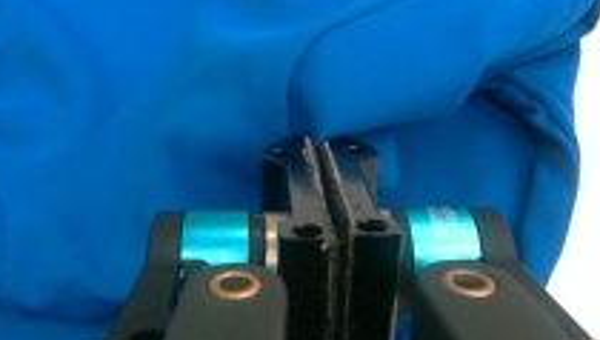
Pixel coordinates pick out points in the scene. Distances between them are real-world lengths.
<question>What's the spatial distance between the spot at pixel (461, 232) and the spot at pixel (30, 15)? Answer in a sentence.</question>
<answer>distance from the spot at pixel (461, 232) to the spot at pixel (30, 15) is roughly 0.135 m</answer>
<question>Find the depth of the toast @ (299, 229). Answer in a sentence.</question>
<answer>I can't tell, because I don't see any toast.</answer>
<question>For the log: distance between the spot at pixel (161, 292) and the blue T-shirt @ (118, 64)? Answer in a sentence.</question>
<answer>As the crow flies, the spot at pixel (161, 292) to the blue T-shirt @ (118, 64) is 0.101 m.</answer>
